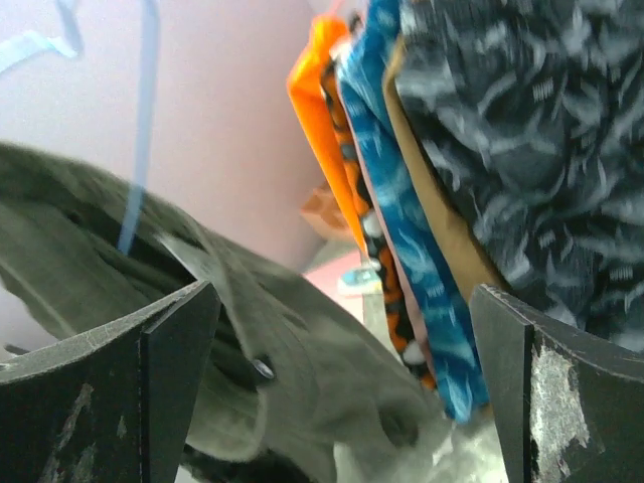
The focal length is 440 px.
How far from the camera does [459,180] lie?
0.388m

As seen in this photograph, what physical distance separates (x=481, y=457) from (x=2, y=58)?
848mm

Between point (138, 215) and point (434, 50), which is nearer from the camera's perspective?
point (138, 215)

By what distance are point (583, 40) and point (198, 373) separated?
447 mm

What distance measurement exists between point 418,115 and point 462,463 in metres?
0.393

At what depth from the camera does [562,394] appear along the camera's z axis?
0.079 metres

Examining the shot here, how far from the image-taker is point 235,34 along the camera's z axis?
2.826 feet

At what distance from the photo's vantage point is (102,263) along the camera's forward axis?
0.324 m

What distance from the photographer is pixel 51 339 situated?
29.76 inches

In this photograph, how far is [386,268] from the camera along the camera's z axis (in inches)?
20.91

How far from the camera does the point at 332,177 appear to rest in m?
0.565

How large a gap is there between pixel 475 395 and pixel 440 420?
66mm

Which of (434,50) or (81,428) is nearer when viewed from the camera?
(81,428)

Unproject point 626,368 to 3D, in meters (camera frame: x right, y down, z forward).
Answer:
(0.051, 0.021, 0.068)

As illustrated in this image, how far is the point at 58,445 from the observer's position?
2.98 inches

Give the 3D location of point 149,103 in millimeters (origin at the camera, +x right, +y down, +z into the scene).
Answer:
(-302, -244, 794)

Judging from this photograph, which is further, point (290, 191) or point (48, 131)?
point (290, 191)

